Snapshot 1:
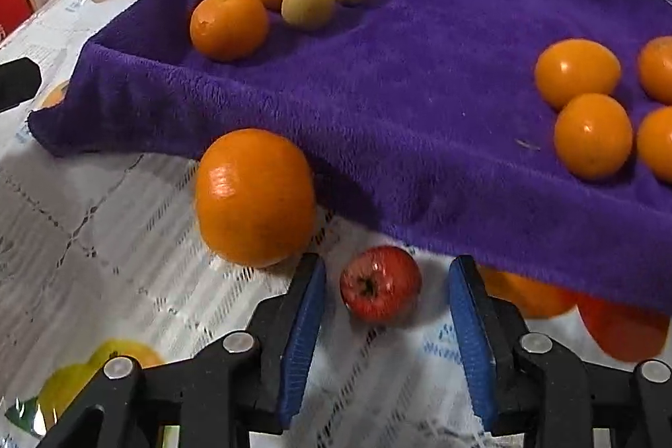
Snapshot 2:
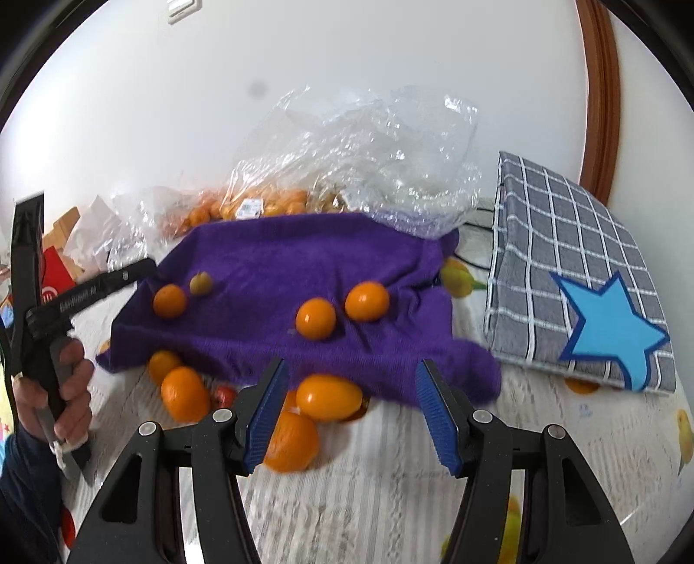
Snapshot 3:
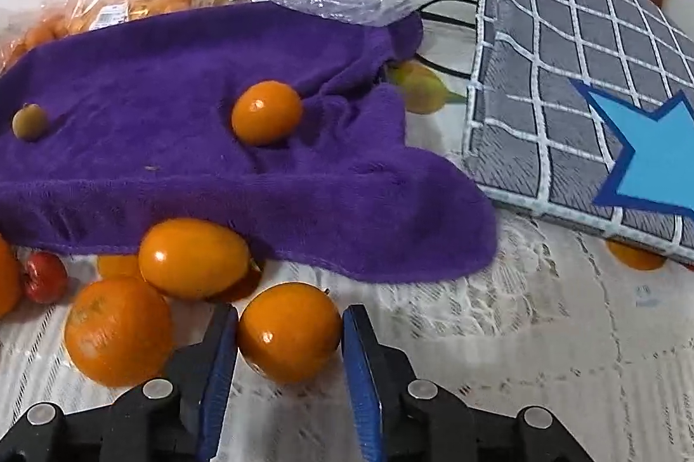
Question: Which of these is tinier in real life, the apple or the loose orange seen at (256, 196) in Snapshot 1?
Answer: apple

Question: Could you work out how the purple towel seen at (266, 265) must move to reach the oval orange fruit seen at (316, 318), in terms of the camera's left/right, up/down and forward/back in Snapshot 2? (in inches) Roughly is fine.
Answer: 3 right; 2 down; 4 back

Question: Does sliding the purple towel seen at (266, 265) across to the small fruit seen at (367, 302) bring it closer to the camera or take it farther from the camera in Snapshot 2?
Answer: closer

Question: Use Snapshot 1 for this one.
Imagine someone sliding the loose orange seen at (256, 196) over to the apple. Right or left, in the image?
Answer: right

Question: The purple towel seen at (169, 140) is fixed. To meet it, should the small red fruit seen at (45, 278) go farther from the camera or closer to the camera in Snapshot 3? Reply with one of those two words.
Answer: farther

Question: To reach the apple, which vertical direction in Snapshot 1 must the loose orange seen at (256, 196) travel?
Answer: down

